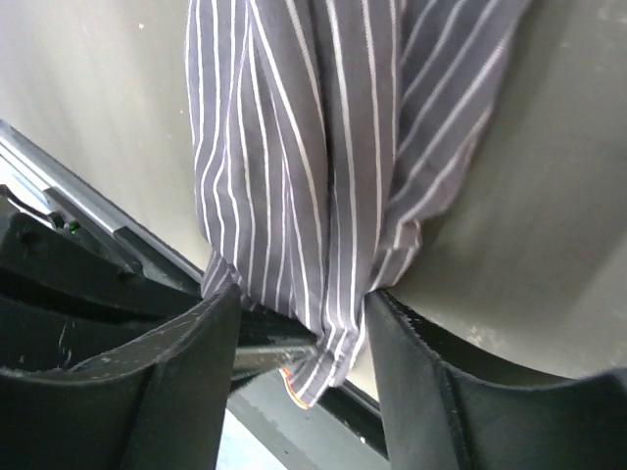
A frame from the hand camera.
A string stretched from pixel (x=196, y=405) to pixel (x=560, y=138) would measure 105 mm.
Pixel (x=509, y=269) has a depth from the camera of 109 mm.
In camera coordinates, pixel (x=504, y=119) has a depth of 92 mm.
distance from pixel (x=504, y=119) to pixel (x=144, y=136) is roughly 199 mm
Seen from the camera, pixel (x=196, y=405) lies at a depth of 90 mm.
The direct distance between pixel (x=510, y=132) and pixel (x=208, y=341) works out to 92 mm.
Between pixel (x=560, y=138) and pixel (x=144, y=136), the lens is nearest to pixel (x=560, y=138).
